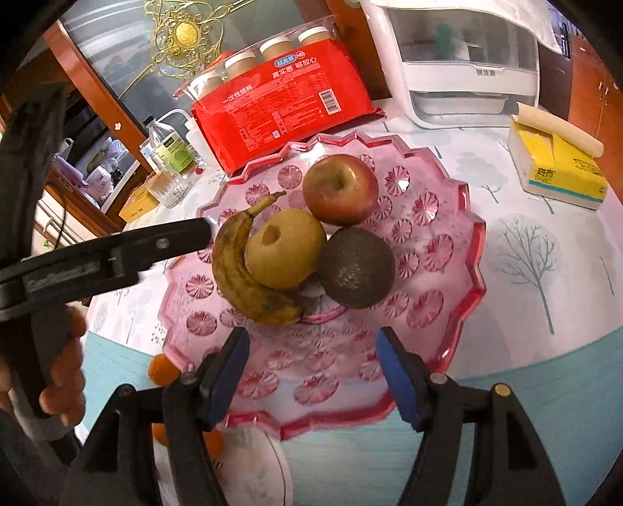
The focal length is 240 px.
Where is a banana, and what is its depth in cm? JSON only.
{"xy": [263, 304], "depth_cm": 19.3}
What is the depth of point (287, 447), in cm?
15.5
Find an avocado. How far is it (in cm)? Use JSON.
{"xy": [355, 271], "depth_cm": 15.4}
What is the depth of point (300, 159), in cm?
25.0
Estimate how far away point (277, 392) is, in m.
0.134
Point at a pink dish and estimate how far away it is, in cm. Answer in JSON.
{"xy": [308, 376], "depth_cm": 14.5}
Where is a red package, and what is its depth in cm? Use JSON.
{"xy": [308, 90], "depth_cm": 29.3}
